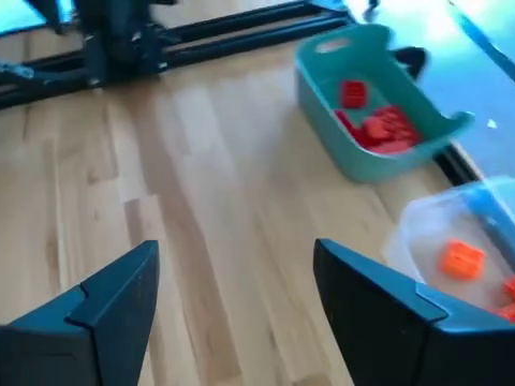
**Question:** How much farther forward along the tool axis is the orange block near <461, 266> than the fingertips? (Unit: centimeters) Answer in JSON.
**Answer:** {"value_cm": 21.8}

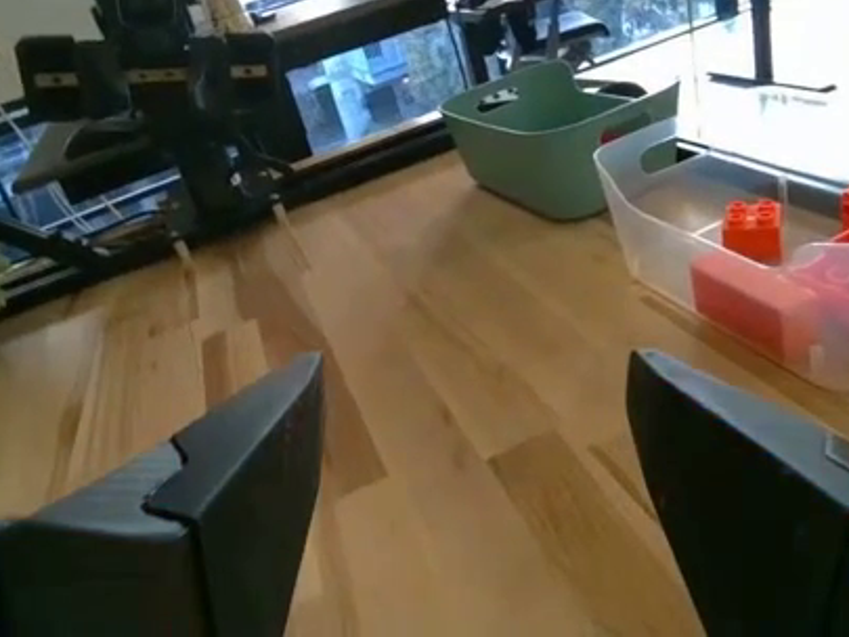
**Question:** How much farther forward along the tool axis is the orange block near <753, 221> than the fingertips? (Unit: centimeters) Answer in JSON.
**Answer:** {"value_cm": 29.7}

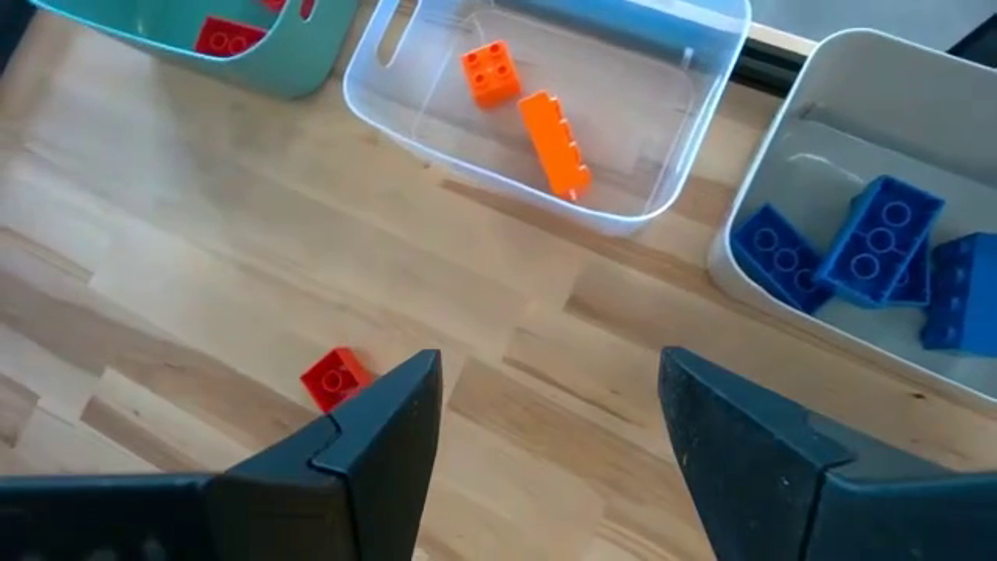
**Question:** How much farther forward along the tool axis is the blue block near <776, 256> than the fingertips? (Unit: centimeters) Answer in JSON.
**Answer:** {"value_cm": 18.4}

